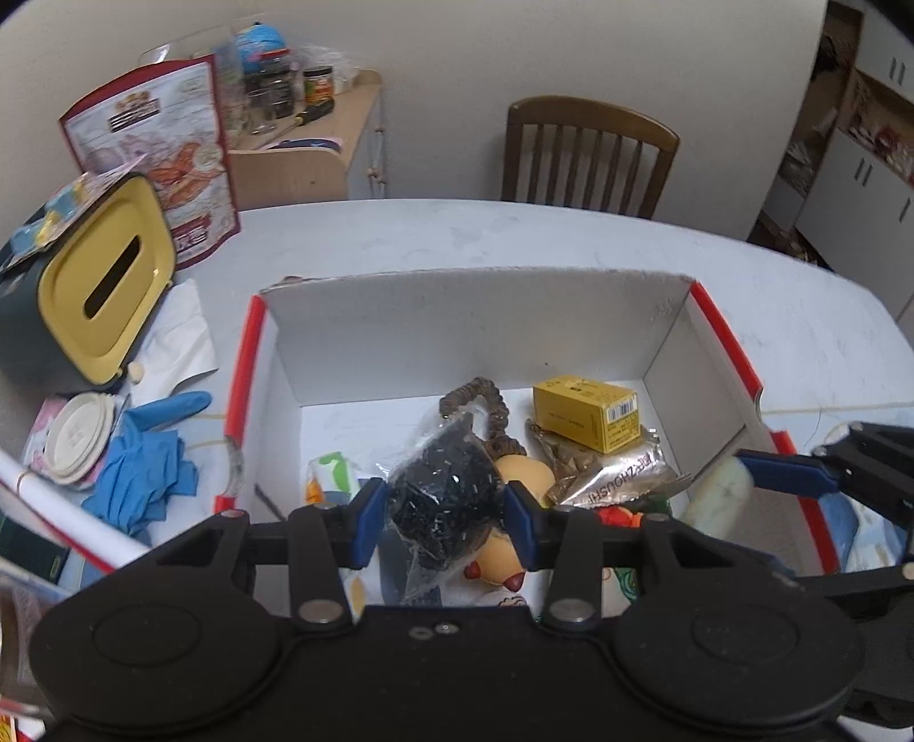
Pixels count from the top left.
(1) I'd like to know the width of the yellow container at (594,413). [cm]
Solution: ~4.0 cm
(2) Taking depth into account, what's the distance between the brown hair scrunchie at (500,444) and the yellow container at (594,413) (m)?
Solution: ~0.058 m
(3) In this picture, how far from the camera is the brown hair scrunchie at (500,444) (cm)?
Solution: ~24.5 cm
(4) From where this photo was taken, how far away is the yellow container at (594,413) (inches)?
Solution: ~9.1 in
